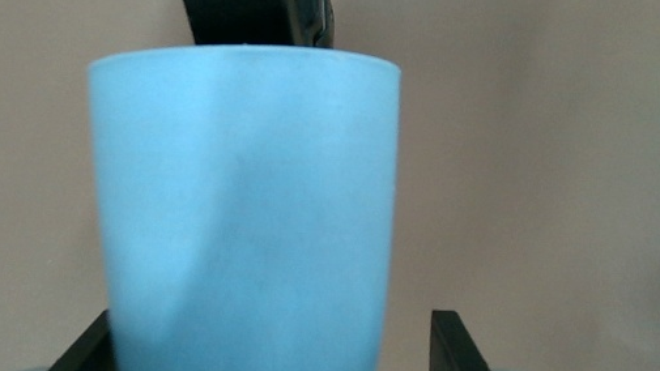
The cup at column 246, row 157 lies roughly 8.4 centimetres from the fingertips.
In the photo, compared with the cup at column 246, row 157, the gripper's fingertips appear lower.
